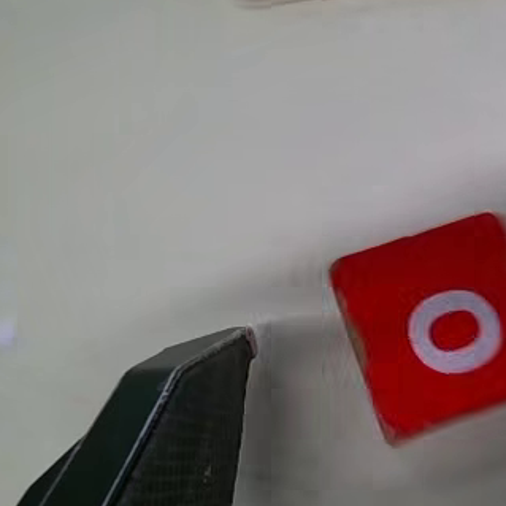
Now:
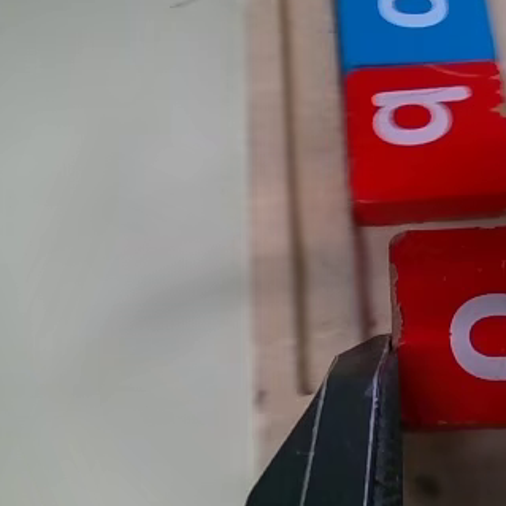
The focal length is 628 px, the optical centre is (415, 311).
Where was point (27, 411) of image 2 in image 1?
out of view
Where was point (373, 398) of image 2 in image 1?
on the gripper
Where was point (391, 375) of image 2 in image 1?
on the gripper
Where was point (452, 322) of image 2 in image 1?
moved
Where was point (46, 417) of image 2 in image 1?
out of view
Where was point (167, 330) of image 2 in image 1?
out of view
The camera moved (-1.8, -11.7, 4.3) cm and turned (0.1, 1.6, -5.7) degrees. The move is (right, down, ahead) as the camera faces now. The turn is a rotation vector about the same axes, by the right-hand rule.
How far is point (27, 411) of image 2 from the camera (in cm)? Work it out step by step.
Match in image 1: out of view, so can't triangulate
Depth ≈ 10.0 cm
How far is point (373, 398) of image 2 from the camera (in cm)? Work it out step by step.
Match in image 1: it moves with the camera, so can't triangulate
Depth ≈ 7.5 cm
